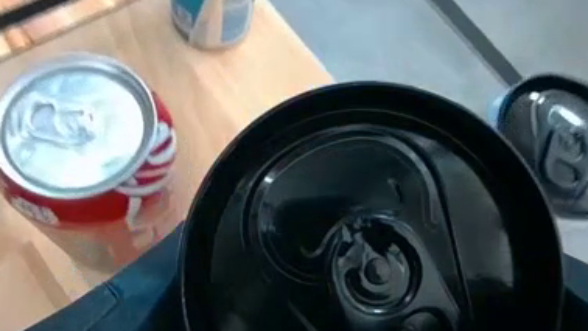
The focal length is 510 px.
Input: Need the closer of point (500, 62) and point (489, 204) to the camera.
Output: Point (489, 204).
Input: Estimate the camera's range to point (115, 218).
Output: Approximately 18.2 cm.
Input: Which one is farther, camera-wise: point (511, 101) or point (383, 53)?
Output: Point (383, 53).
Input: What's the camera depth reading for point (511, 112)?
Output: Approximately 16.8 cm.
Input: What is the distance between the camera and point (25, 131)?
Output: Approximately 17.1 cm.
